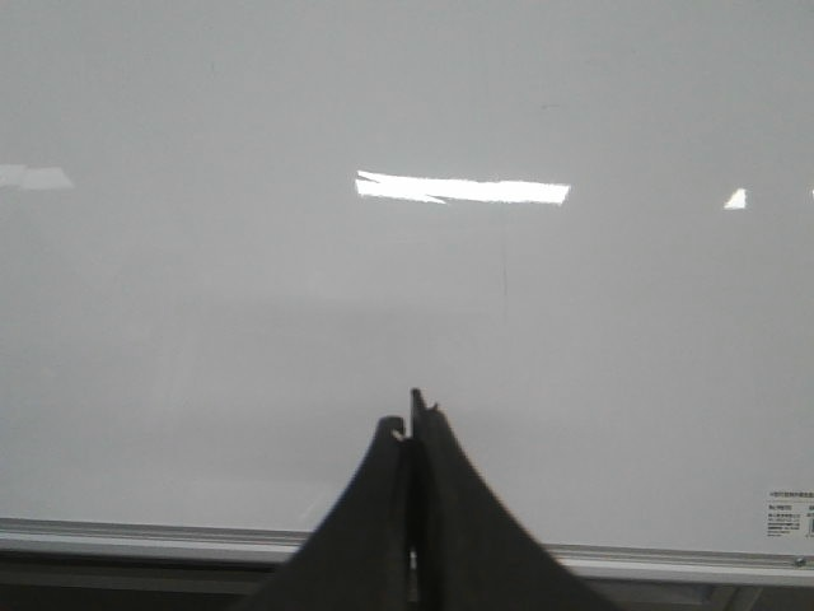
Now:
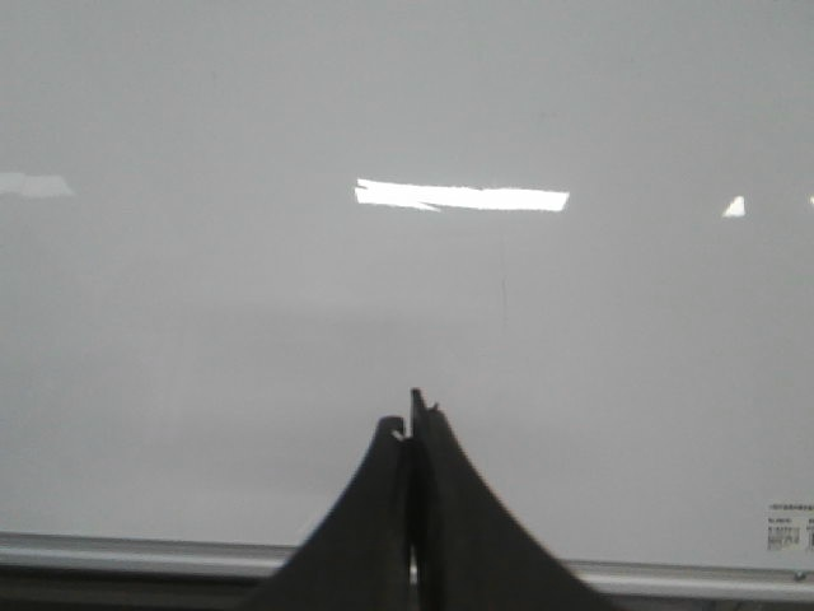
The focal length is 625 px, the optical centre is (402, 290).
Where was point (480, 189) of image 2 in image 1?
[482, 181]
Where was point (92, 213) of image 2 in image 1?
[92, 206]
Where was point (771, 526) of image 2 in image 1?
[771, 513]
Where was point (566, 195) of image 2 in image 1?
[567, 188]
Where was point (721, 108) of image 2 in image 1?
[723, 101]
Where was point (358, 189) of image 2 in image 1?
[360, 181]
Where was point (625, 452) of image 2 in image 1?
[625, 443]
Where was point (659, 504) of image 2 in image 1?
[659, 494]
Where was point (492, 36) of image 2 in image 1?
[495, 27]
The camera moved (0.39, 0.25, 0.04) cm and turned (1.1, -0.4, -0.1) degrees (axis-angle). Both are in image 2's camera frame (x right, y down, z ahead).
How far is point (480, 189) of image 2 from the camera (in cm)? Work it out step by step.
Match in image 1: (482, 181)
Lens distortion: small
Without the rotation = (482, 181) rotated by (-1.1, 0.4, 0.1) degrees = (486, 193)
Parallax in x = 486 - 480 = 6 px, too small to triangulate
Depth: about 34.6 cm
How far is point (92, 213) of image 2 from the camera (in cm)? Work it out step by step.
Match in image 1: (92, 206)
Lens distortion: small
Without the rotation = (92, 206) rotated by (-1.1, 0.4, 0.1) degrees = (98, 218)
Parallax in x = 98 - 92 = 6 px, too small to triangulate
Depth: about 35.1 cm
